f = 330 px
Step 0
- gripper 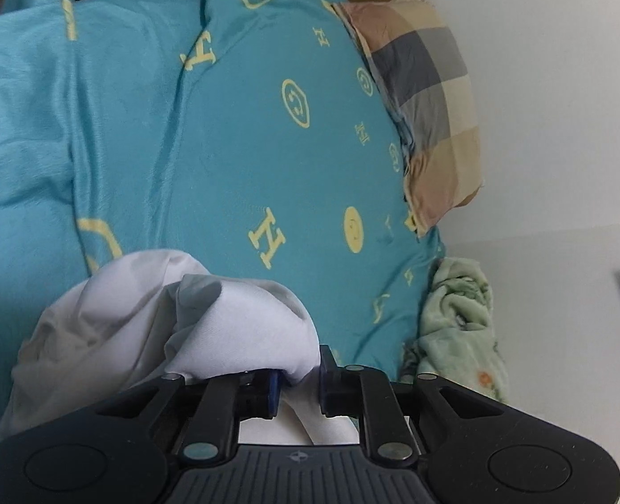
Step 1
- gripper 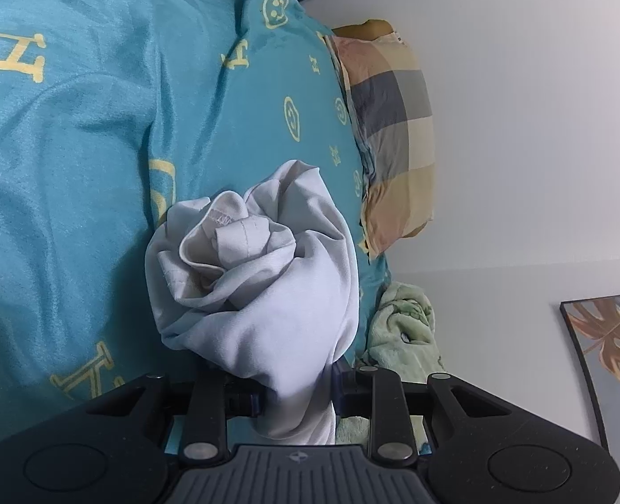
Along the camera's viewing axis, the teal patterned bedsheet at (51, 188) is 13.4 centimetres out.
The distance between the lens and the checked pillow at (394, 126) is 98.0 centimetres.
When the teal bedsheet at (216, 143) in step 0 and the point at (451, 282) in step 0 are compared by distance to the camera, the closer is the teal bedsheet at (216, 143) in step 0.
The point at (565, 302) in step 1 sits 110.3 centimetres from the camera.
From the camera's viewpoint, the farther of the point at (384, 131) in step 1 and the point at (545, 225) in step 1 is the point at (545, 225) in step 1.
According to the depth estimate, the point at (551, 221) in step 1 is 124.4 centimetres from the camera.
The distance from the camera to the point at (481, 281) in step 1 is 140.7 centimetres.
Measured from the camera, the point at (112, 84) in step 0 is 19.6 centimetres away.
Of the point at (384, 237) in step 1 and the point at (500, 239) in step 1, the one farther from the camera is the point at (500, 239) in step 1.
